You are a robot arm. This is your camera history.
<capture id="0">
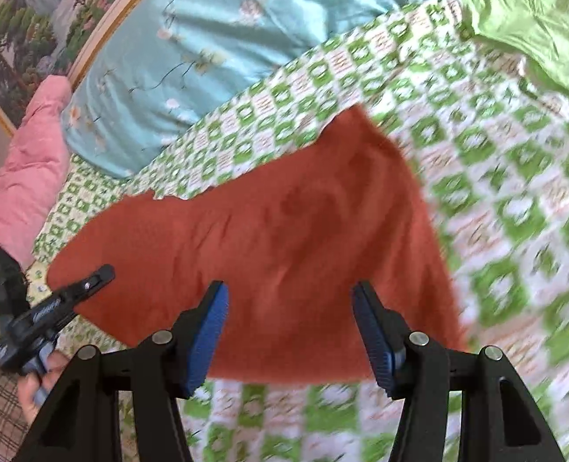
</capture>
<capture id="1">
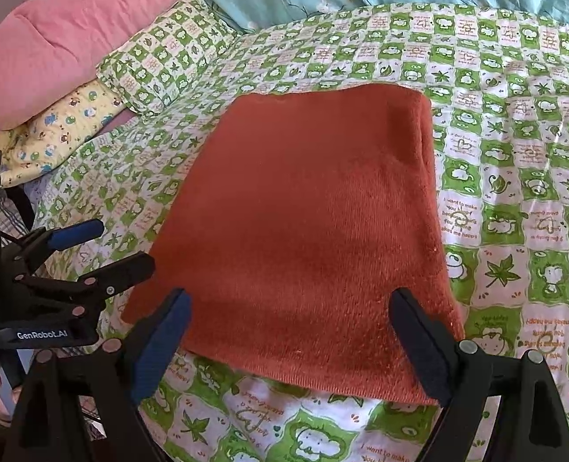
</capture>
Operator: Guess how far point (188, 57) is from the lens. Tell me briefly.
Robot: Close to 21.4 in.
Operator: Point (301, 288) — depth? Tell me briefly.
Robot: Depth: 6.3 in.
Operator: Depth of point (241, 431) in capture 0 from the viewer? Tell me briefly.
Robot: Point (241, 431) in capture 0 sits about 7.4 in away.
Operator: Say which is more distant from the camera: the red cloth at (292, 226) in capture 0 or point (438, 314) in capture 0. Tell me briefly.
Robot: The red cloth at (292, 226) in capture 0 is further away.
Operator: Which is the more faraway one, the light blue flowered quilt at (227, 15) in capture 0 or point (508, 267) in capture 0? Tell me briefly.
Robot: It's the light blue flowered quilt at (227, 15) in capture 0.
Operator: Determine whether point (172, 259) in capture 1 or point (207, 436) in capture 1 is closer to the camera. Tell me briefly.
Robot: Should be point (207, 436) in capture 1.
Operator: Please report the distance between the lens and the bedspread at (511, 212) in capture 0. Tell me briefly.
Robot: About 5.9 in.
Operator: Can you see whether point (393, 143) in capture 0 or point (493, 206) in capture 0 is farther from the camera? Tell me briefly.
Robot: Probably point (393, 143) in capture 0.
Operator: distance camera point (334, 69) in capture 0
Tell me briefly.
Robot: It's roughly 16.1 in from the lens.
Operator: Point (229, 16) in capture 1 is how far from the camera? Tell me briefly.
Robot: Close to 22.0 in.
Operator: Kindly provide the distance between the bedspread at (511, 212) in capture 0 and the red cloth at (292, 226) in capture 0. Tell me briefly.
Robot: Approximately 8.7 in.
